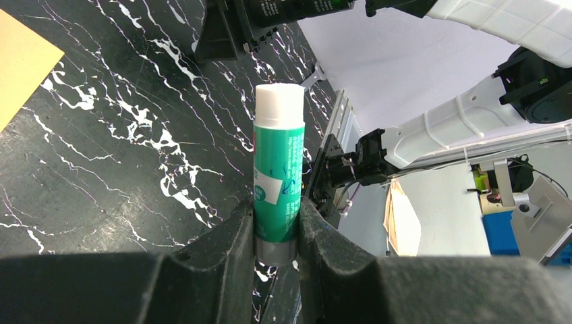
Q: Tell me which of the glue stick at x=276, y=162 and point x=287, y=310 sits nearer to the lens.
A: glue stick at x=276, y=162
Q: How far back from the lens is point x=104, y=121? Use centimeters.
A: 27.1
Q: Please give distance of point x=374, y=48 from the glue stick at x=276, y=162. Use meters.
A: 0.691
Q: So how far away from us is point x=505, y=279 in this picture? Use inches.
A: 1.2
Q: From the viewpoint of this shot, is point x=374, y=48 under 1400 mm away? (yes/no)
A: yes
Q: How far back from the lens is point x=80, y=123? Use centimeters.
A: 25.4
